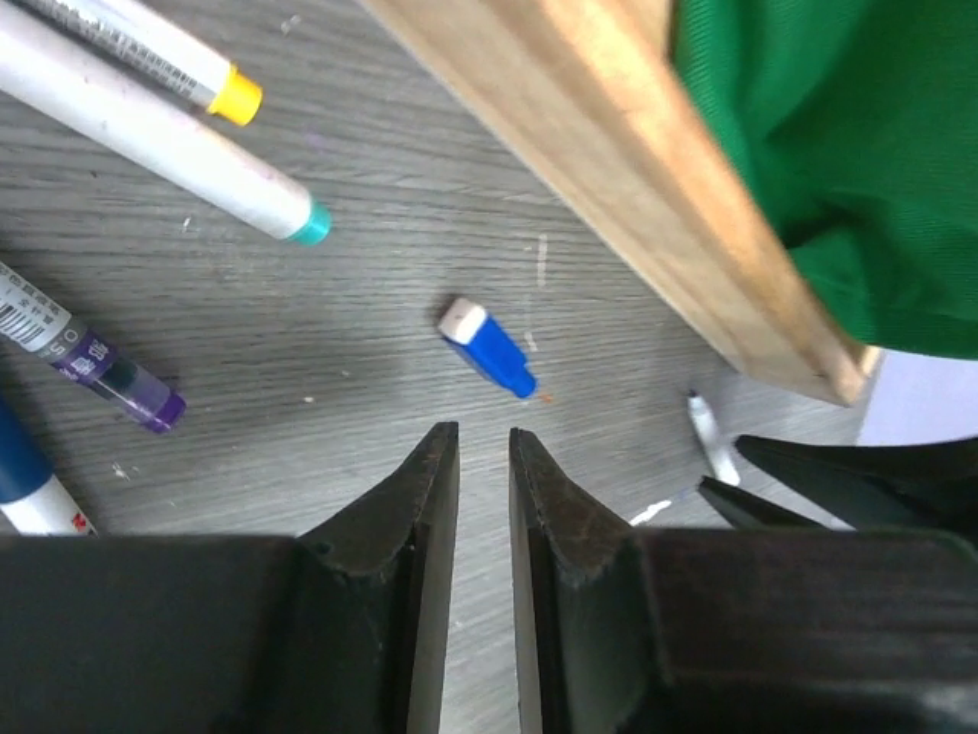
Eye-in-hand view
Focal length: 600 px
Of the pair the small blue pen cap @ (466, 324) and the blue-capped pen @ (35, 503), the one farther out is the small blue pen cap.
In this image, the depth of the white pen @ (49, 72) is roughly 9.8cm.
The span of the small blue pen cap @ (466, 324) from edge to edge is 1.3cm.
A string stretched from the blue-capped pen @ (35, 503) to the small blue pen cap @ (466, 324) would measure 10.5cm.
